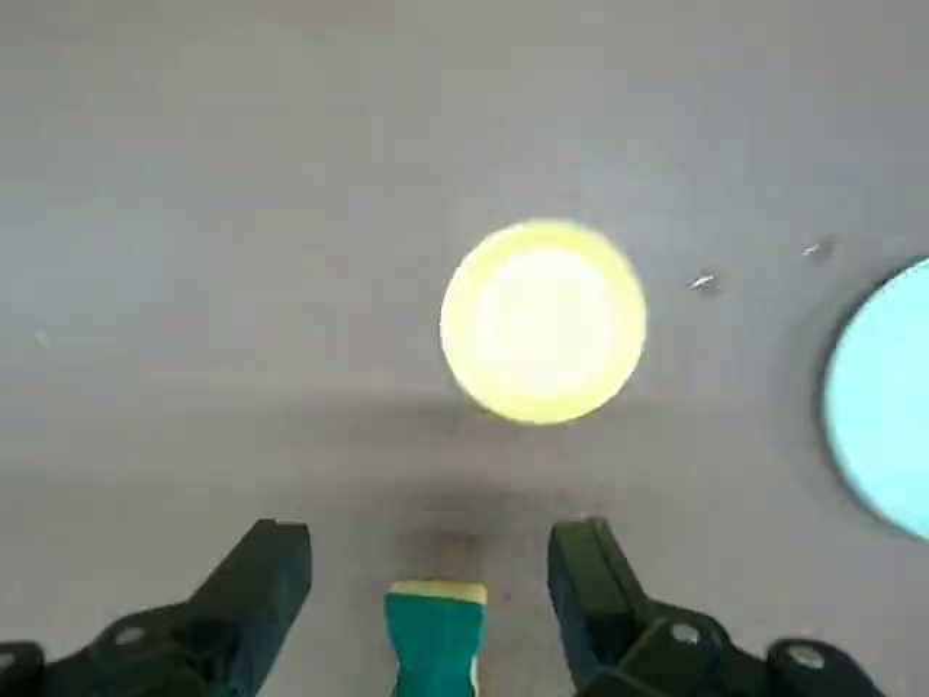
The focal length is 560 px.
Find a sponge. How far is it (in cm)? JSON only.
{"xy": [433, 616], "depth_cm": 36.1}
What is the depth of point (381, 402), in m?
0.39
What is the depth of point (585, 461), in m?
0.38
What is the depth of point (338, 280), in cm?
39.2
